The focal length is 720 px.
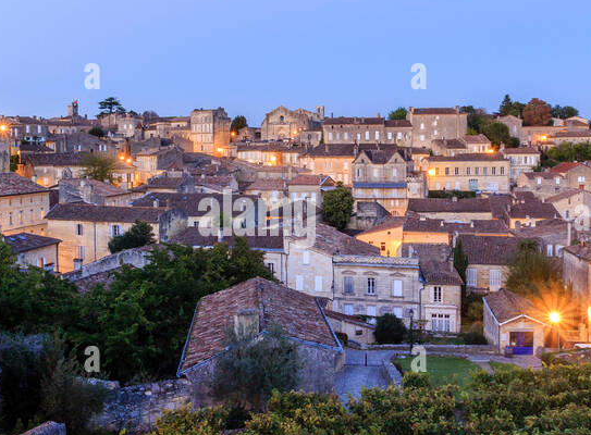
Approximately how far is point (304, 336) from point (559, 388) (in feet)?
21.5

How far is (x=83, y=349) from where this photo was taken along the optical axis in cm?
1921

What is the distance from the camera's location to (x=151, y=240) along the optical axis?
37895 mm

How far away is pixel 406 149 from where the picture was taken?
8093 centimetres

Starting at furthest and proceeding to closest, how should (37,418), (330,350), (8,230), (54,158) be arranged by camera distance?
(54,158), (8,230), (330,350), (37,418)

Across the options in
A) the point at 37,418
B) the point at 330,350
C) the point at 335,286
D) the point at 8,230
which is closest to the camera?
the point at 37,418

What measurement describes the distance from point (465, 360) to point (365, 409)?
17.4 m

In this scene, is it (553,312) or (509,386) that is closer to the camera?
(509,386)

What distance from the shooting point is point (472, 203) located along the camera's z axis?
178 ft

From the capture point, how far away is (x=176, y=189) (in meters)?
53.8

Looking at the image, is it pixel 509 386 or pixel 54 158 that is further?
pixel 54 158

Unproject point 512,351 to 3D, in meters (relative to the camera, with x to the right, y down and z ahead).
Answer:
(9.70, 6.10, 32.56)

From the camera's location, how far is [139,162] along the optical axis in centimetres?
7478

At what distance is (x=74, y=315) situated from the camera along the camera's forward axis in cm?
2041

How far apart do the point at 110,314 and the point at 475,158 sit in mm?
57470

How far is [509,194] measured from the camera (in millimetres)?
65654

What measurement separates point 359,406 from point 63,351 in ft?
24.1

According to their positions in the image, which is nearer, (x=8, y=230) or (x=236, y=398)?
(x=236, y=398)

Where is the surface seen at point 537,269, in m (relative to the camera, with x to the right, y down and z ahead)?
(12.73, 2.82, 38.72)

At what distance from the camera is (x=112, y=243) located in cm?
3830

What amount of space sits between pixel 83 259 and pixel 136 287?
2043cm

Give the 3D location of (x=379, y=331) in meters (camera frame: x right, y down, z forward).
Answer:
(3.89, 5.38, 33.65)

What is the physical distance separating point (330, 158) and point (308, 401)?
55979mm
